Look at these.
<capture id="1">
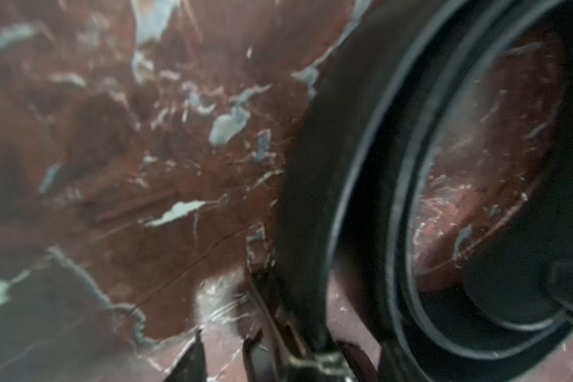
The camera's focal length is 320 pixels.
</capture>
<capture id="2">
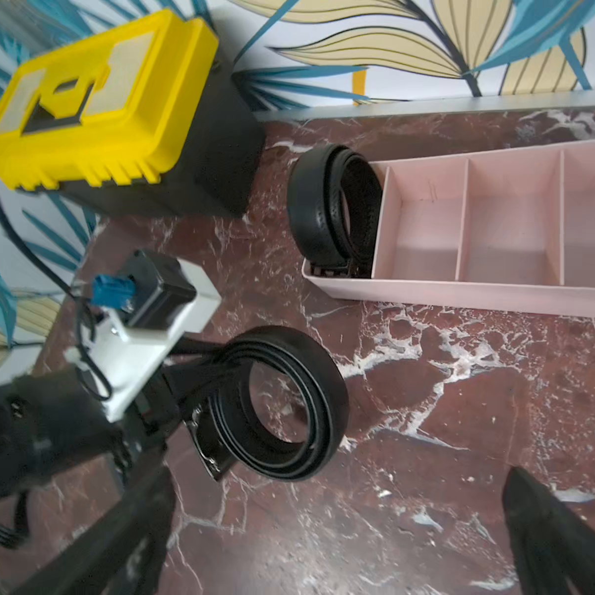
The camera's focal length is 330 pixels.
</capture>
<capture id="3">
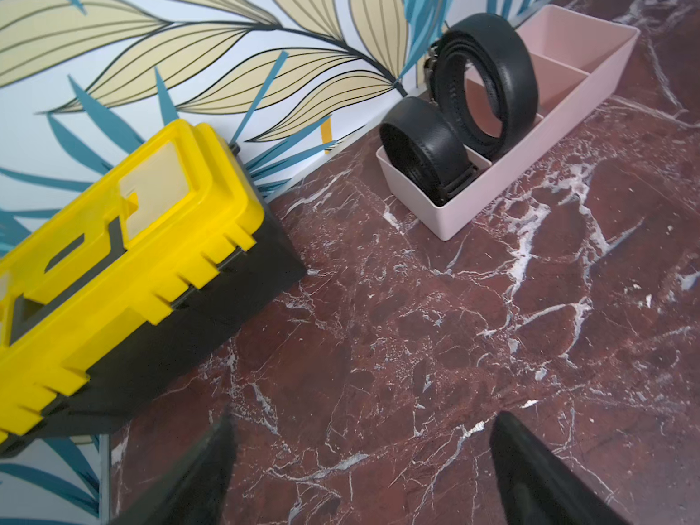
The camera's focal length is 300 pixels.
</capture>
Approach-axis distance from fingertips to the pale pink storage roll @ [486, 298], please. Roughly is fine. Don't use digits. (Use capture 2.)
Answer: one hundred ninety-eight millimetres
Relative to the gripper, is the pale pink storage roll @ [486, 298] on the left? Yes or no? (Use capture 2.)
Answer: no
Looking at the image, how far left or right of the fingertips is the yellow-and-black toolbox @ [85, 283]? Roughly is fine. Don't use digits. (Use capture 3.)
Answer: left two hundred forty-eight millimetres
